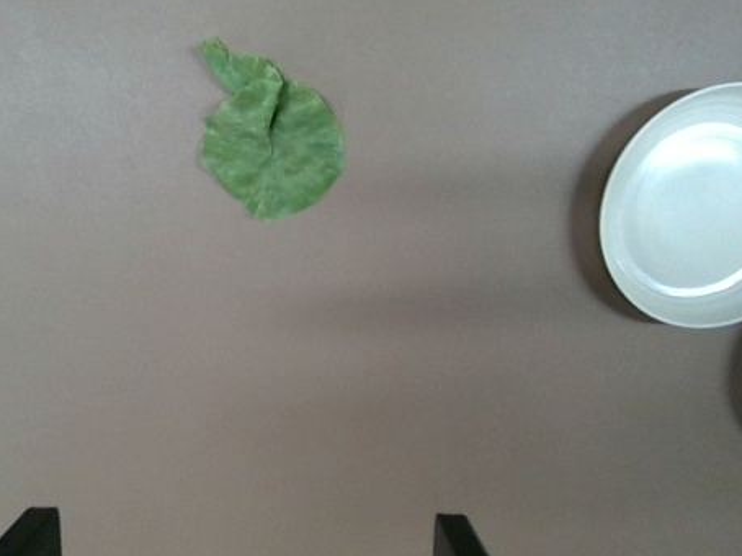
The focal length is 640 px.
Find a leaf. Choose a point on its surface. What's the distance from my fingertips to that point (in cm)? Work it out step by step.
Where the fingertips would meet: at (249, 544), depth ≈ 16.4 cm
Leaf: at (272, 146), depth ≈ 50.3 cm
Forward = object depth − fingertip depth = 50.3 − 16.4 = 33.9 cm
Right of the fingertips ≈ -0.4 cm
Down from the fingertips ≈ -18.8 cm
Total distance = √(forward² + right² + down²) = √(33.9² + (-0.4)² + (-18.8)²) = 38.8 cm
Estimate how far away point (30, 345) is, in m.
0.541
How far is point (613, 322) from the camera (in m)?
0.556
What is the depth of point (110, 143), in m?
0.503
